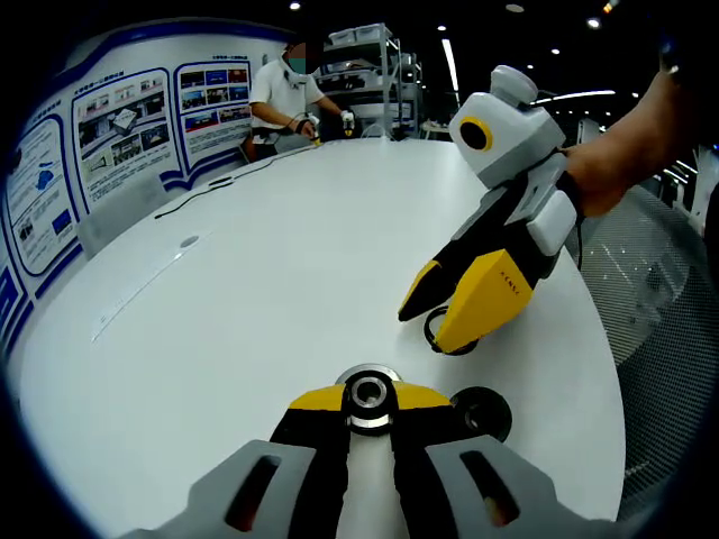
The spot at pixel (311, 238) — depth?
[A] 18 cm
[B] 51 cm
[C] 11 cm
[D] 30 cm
[D]
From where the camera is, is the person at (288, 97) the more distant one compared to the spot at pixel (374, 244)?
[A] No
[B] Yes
[B]
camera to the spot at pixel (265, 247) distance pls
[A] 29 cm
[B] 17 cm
[A]
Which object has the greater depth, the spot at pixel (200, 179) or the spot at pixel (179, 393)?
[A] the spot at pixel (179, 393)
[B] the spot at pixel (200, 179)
[B]
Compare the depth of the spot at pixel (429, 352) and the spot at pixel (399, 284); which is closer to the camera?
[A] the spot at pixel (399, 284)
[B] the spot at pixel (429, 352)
[B]
